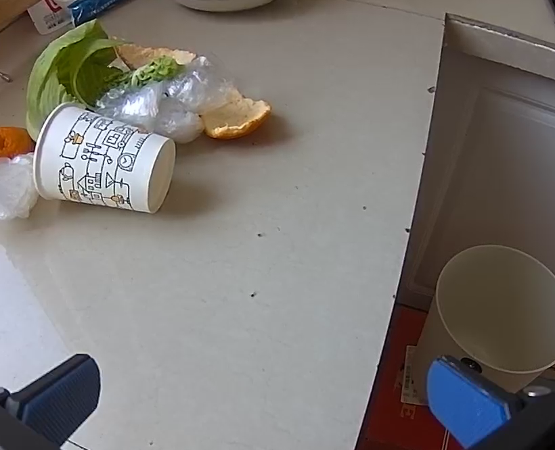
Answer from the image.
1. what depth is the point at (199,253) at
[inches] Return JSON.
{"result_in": 12.8}
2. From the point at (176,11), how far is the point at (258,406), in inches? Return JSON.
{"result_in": 19.8}
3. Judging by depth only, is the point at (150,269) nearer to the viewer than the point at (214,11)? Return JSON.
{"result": true}
